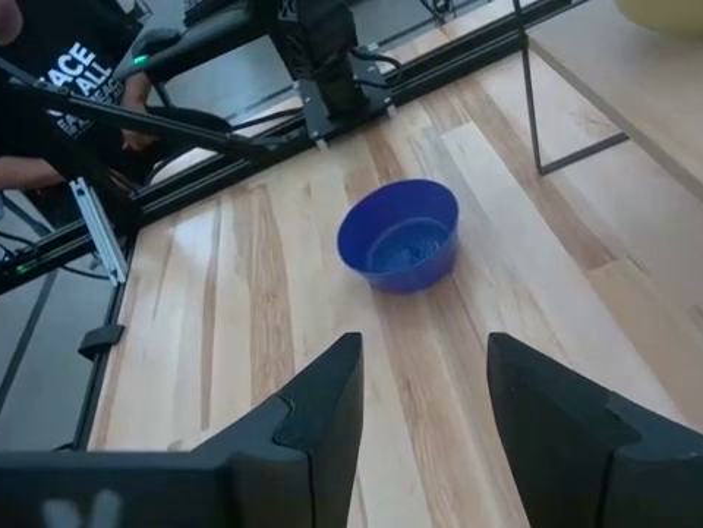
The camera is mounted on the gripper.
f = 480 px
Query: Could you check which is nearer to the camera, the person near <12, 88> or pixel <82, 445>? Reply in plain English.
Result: The nearer one is pixel <82, 445>.
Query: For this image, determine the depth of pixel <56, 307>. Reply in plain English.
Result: 91.8 inches from the camera.
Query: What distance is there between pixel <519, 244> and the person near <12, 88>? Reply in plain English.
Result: Approximately 23.3 inches.
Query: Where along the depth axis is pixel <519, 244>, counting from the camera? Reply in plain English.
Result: The depth is 16.6 inches.
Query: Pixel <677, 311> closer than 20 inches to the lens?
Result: Yep.
